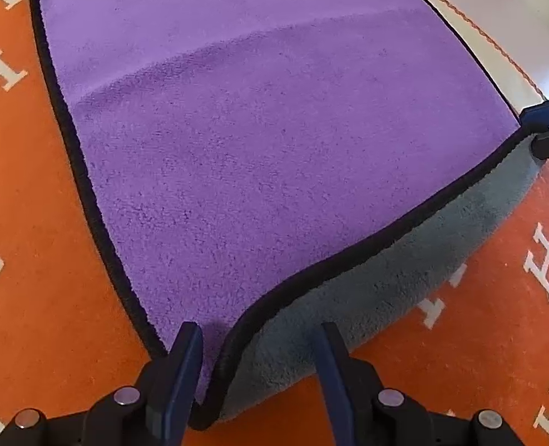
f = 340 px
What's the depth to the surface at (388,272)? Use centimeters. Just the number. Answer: 14
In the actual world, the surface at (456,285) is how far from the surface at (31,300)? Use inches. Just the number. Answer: 8
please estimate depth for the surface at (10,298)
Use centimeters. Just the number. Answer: 12
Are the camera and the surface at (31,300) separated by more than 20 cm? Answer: No
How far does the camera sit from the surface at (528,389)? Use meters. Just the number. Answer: 0.16
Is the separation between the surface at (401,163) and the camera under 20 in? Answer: Yes
